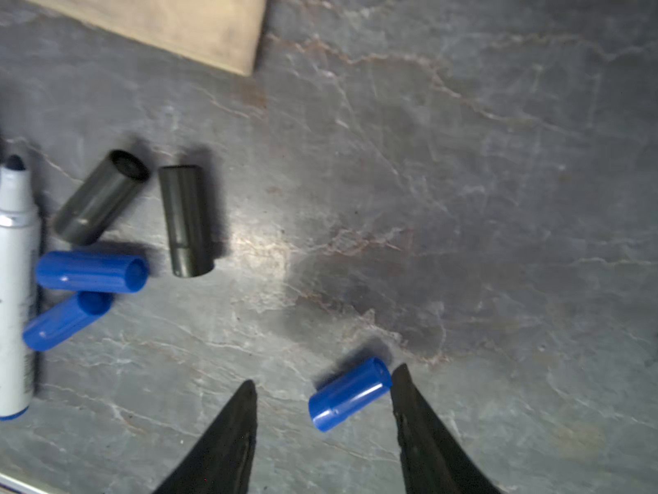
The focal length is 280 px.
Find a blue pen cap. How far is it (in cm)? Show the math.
Position in the image: (87, 306)
Opposite edges: (59, 303), (76, 332)
Size in the image = √((76 − 59)² + (332 − 303)²) = 34 px
True size ≈ 1.3 cm
Depth = focal length × true size ÷ size in the image = 280 × 1.3 ÷ 34 = 10.7 cm
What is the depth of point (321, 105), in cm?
8.4
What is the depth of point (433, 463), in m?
0.063
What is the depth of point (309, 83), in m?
0.083
